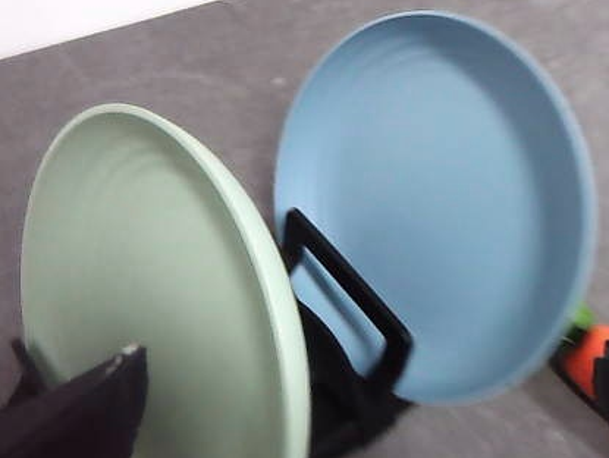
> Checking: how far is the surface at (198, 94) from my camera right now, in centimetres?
56.9 centimetres.
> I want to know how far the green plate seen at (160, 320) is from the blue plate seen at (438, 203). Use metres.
0.155 metres.
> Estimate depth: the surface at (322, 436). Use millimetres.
354 millimetres.
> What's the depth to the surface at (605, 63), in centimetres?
62.9 centimetres.
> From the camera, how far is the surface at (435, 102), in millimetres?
354 millimetres.
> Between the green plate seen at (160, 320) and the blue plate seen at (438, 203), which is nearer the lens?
The green plate.
